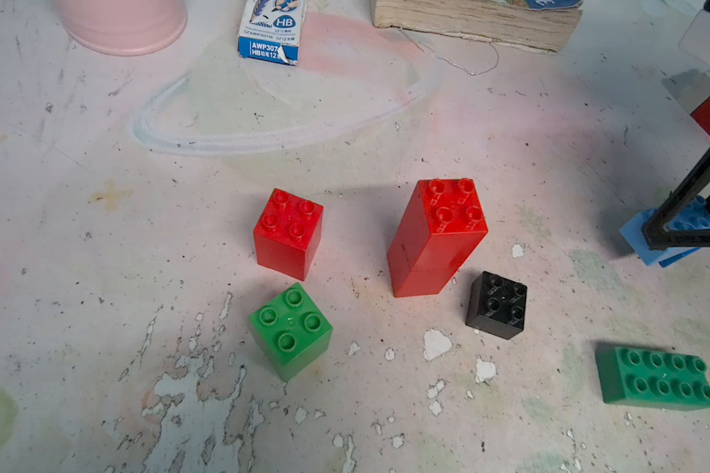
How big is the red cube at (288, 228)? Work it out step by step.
Physical size ≈ 4.7 cm
Endpoints: (273, 269), (301, 198)
Apparent size = √((301 − 273)² + (269 − 198)²) = 76 px
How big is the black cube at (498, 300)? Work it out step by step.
Physical size ≈ 3.5 cm
Endpoints: (489, 332), (506, 278)
Apparent size = √((506 − 489)² + (332 − 278)²) = 57 px
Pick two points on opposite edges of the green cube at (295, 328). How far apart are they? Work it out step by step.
Physical size ≈ 3.3 cm
Endpoints: (264, 351), (320, 312)
Apparent size = √((320 − 264)² + (351 − 312)²) = 68 px
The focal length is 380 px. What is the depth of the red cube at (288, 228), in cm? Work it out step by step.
Distance = focal length × physical size / apparent size = 380 × 4.7 / 76 = 23.5 cm
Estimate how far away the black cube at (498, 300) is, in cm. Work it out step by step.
Distance = focal length × physical size / apparent size = 380 × 3.5 / 57 = 23.3 cm
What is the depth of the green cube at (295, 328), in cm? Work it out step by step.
Distance = focal length × physical size / apparent size = 380 × 3.3 / 68 = 18.4 cm
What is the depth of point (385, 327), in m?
0.25
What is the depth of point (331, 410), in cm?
22.4
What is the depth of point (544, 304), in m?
0.28
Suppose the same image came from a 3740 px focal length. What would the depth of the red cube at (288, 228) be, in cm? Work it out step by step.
Distance = focal length × physical size / apparent size = 3740 × 4.7 / 76 = 231.3 cm
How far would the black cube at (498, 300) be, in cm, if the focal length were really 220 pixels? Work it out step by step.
Distance = focal length × physical size / apparent size = 220 × 3.5 / 57 = 13.5 cm
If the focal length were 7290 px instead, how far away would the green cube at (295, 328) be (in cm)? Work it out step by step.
Distance = focal length × physical size / apparent size = 7290 × 3.3 / 68 = 353.8 cm
